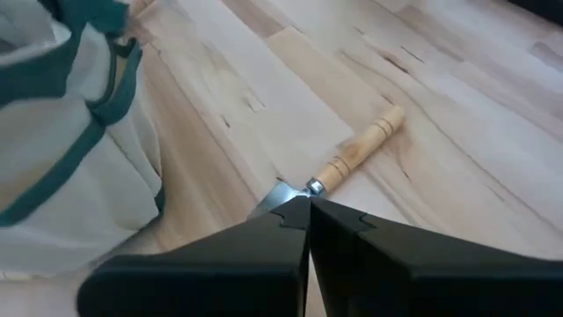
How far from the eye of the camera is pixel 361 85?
258mm

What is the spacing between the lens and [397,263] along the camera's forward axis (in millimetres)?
43

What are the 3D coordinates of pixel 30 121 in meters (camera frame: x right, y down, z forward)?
(-0.102, -0.016, 0.114)

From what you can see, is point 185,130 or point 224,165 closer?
point 224,165

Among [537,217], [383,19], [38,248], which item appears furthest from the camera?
[383,19]

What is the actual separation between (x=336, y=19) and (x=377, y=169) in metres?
0.181

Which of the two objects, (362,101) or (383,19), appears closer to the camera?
(362,101)

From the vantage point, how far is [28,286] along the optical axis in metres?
0.202

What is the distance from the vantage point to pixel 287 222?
0.218 ft

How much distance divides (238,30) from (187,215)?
0.211 metres

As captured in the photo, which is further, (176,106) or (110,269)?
(176,106)

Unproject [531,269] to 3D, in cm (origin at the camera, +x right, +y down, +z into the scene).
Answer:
(3.3, 1.4, 3.7)

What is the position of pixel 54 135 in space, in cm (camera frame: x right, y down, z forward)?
(-9.9, -1.1, 12.3)

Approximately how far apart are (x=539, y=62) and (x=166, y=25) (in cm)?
37.8

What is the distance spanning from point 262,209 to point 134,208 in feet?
0.281

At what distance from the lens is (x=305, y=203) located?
8.8 centimetres

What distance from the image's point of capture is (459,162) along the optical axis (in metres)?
0.213

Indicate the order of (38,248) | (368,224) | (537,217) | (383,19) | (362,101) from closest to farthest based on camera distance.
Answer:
(368,224) < (38,248) < (537,217) < (362,101) < (383,19)

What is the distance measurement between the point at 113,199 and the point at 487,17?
36.6 centimetres

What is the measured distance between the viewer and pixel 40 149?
4.75 inches

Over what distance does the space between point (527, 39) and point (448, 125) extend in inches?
5.16

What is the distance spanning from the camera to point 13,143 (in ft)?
0.374

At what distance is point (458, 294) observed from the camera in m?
0.036
